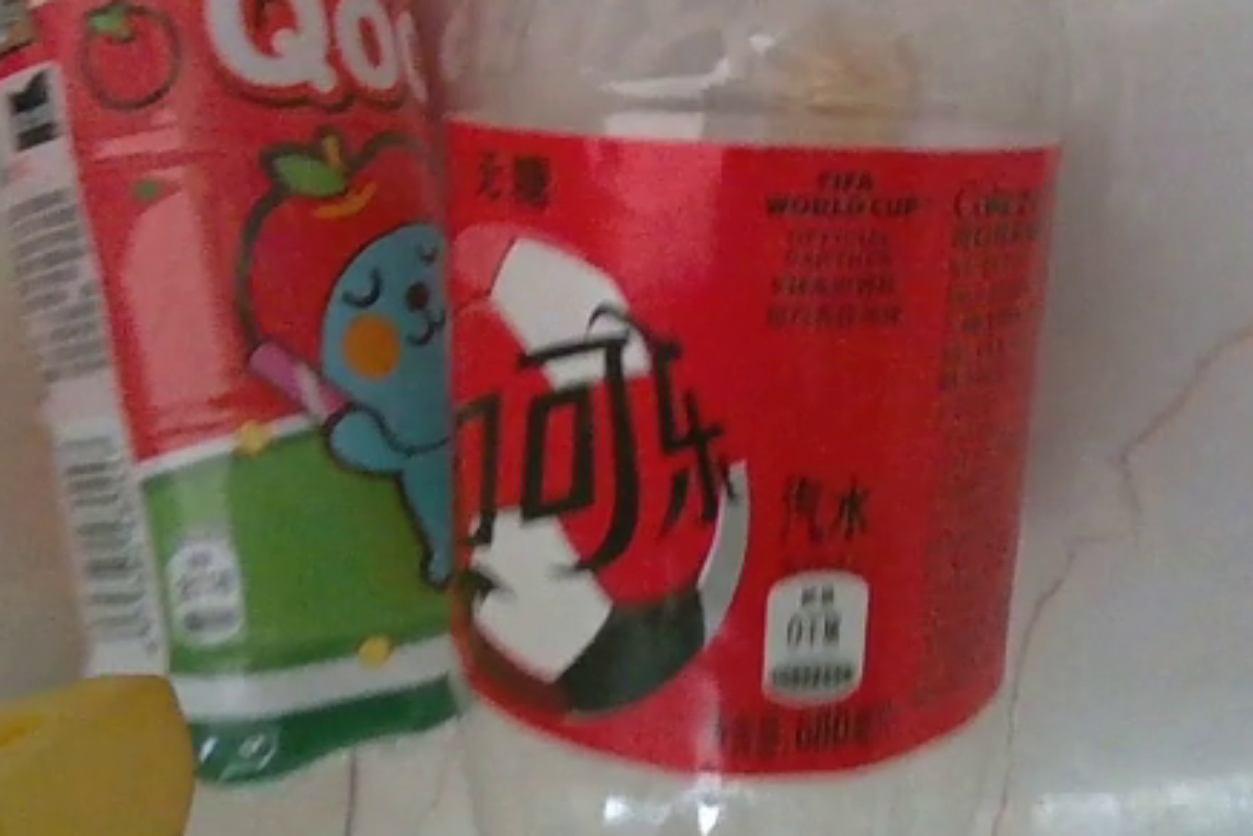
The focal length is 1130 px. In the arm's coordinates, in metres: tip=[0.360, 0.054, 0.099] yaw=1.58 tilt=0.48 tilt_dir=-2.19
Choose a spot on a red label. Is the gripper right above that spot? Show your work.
Red label: pixel (742, 363)
Where the gripper would land: (803, 646)
Gap right in the image ≈ -0.006 m
Gap up in the image ≈ 0.028 m
Image right, in the arm's axes = (cos(yaw), sin(yaw)) = (cos(1.58), sin(1.58)) = (-0.009, 1.000)
Image up, in the arm's axes = (-sin(yaw), cos(yaw)) = (-1.000, -0.009)
Move = gap right × image right + gap up × image up = -0.006 × (-0.009, 1.000) + 0.028 × (-1.000, -0.009) = (-0.028, -0.006) m
Target = tip + move = (0.360, 0.054) + (-0.028, -0.006) = (0.332, 0.048) m
Distance to move = √((-0.028)² + (-0.006)²) = 0.029 m
Lined up (within 0.02 m)? 0.029 ≥ 0.02, so no
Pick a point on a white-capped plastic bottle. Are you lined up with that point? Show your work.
White-capped plastic bottle: pixel (757, 76)
Where the gripper would land: (803, 646)
Gap right in the image ≈ -0.009 m
Gap up in the image ≈ 0.054 m
Image right, in the arm's axes = (cos(yaw), sin(yaw)) = (cos(1.58), sin(1.58)) = (-0.009, 1.000)
Image up, in the arm's axes = (-sin(yaw), cos(yaw)) = (-1.000, -0.009)
Move = gap right × image right + gap up × image up = -0.009 × (-0.009, 1.000) + 0.054 × (-1.000, -0.009) = (-0.054, -0.009) m
Target = tip + move = (0.360, 0.054) + (-0.054, -0.009) = (0.306, 0.045) m
Distance to move = √((-0.054)² + (-0.009)²) = 0.055 m
Lined up (within 0.02 m)? 0.055 ≥ 0.02, so no
